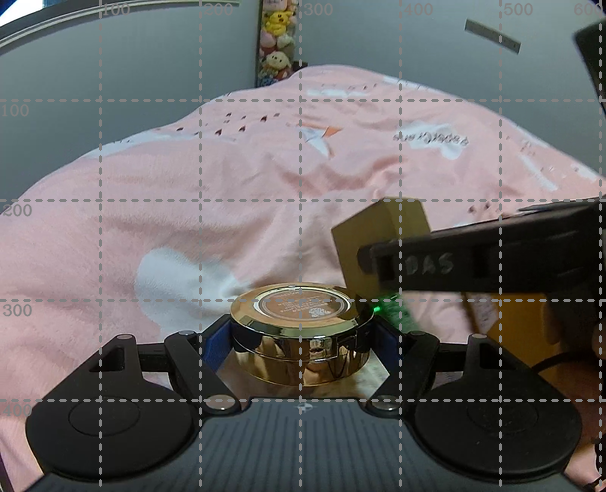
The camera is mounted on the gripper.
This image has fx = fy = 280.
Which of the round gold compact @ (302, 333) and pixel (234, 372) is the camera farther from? Pixel (234, 372).
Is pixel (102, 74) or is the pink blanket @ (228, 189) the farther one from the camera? Pixel (102, 74).
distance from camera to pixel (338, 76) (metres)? 0.871m.
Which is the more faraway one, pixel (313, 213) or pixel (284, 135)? Pixel (284, 135).
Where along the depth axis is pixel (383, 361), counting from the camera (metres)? 0.113m.
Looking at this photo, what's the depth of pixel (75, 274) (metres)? 0.113m.
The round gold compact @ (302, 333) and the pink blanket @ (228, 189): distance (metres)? 0.166m.
